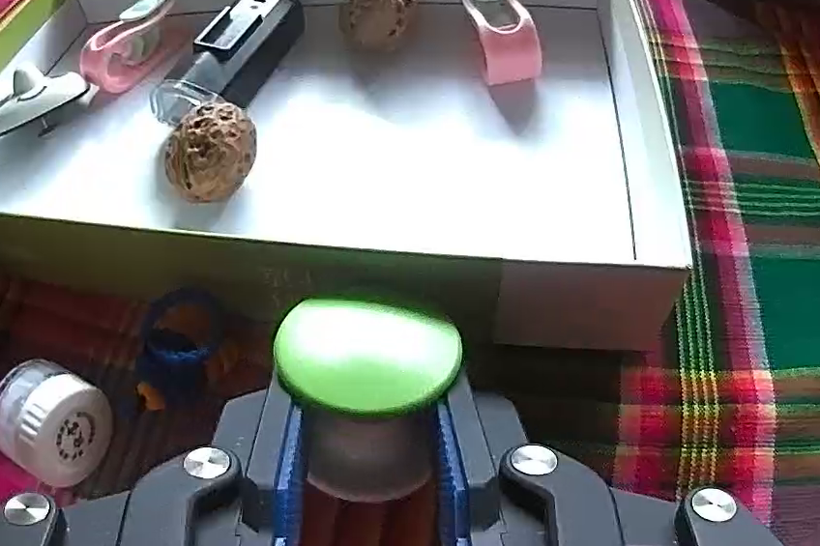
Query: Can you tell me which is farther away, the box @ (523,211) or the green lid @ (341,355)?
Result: box
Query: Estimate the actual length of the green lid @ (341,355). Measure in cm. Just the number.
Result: 3.3
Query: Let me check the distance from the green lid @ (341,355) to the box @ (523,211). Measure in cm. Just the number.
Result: 7.6
